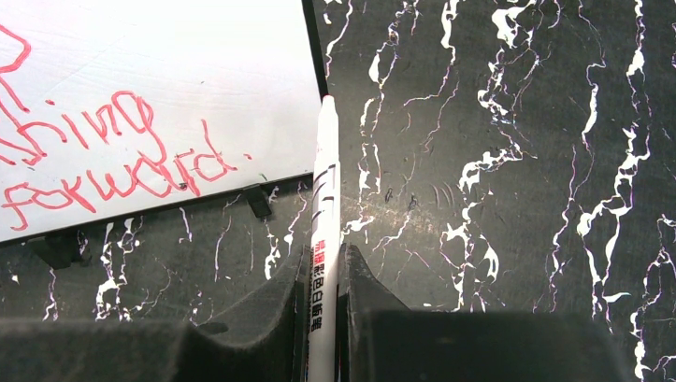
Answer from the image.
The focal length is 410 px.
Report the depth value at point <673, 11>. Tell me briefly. Depth: 377 millimeters.
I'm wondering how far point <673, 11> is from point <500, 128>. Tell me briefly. 210 millimeters
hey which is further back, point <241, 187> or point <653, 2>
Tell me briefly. Point <653, 2> lies farther out.
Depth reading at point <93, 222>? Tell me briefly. Roughly 307 millimeters from the viewpoint.
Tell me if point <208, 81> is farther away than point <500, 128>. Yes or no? No
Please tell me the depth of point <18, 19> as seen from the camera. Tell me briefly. It's 208 millimeters away.
